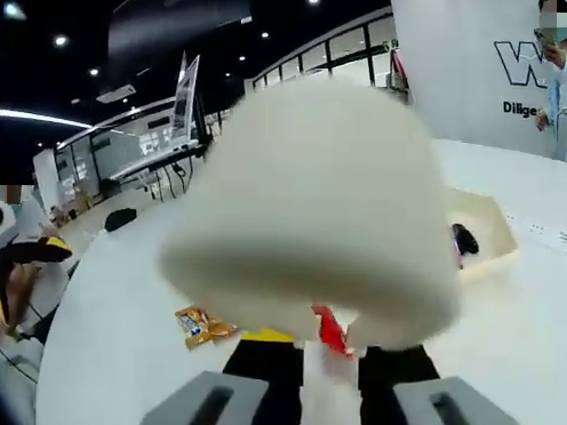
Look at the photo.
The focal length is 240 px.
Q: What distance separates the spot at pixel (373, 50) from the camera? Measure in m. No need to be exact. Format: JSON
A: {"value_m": 2.8}
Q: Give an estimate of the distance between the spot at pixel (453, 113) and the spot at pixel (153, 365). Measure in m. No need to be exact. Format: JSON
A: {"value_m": 2.7}
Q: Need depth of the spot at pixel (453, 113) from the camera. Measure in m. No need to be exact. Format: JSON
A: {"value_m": 1.8}
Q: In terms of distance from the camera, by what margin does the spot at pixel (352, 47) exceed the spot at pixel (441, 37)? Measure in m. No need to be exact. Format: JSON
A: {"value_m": 1.6}
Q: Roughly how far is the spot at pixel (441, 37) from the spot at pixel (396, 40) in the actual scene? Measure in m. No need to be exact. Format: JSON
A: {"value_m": 1.1}
